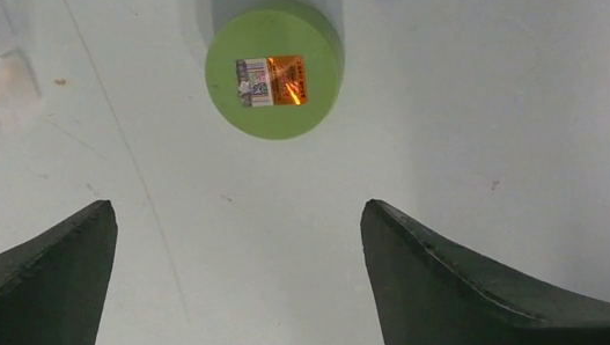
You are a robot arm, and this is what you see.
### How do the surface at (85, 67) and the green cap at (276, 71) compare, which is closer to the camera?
The green cap at (276, 71) is nearer the lens.

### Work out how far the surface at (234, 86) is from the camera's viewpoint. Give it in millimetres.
179 mm or so.

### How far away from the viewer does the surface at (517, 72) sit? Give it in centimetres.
About 18.1 cm from the camera.

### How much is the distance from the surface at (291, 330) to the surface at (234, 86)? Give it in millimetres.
Close to 145 mm.

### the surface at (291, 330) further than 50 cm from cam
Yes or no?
No

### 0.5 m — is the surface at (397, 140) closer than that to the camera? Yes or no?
Yes

